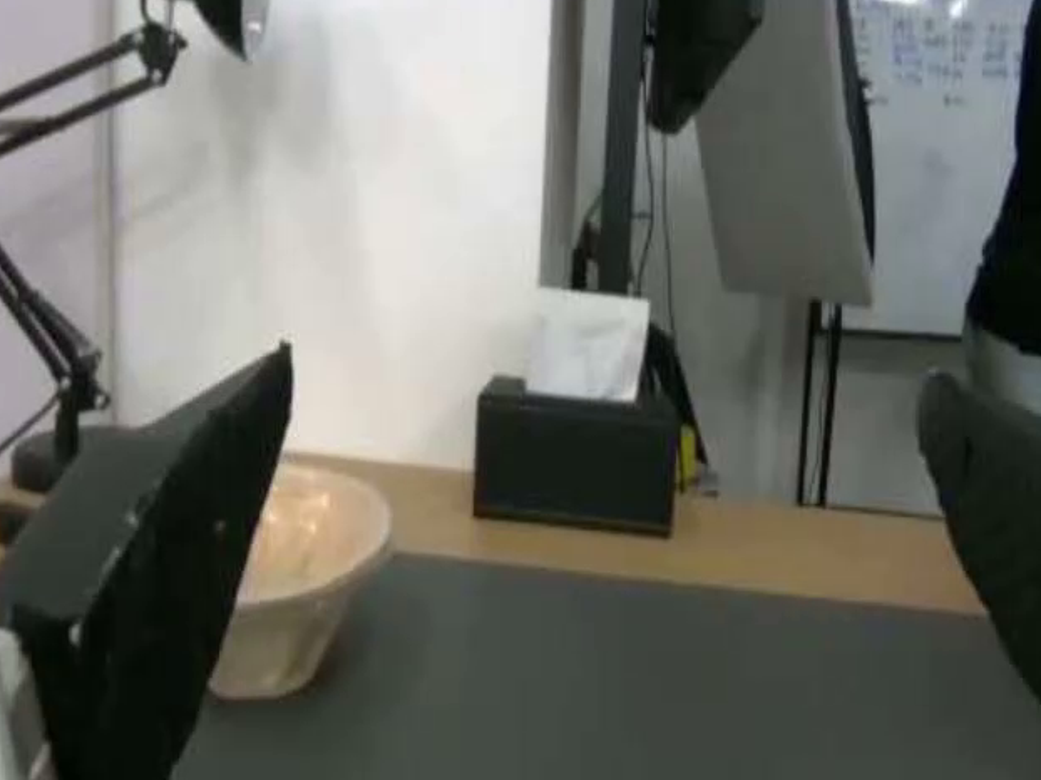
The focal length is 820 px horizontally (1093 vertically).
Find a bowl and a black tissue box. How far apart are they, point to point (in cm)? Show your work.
Bowl: pixel (320, 544), depth ≈ 58.3 cm
Black tissue box: pixel (566, 461), depth ≈ 79.4 cm
Difference across the image ≈ 18.7 cm
Depth difference = 79.4 − 58.3 = 21.1 cm
Distance = √(difference across the image² + depth difference²) = √(18.7² + 21.1²) = 28.2 cm
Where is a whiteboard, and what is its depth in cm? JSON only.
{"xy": [939, 30], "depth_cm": 258.4}
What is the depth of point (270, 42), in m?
0.953
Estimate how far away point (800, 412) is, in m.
3.036
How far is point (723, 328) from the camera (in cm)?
304.2
